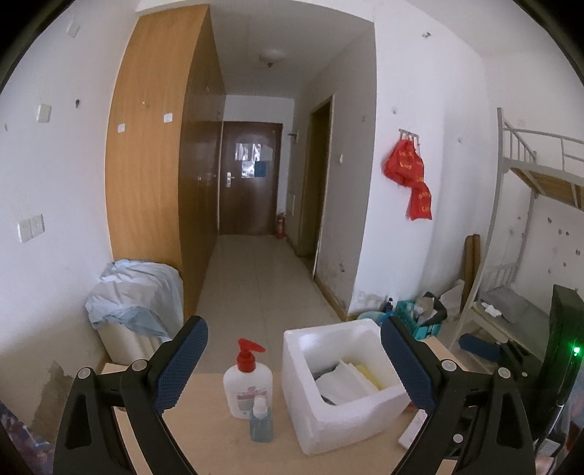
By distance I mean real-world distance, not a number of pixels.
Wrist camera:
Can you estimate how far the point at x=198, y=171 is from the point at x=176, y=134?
69 centimeters

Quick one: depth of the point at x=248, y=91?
288 centimeters

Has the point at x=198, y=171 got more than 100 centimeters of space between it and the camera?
Yes

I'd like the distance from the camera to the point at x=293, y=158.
339 centimeters

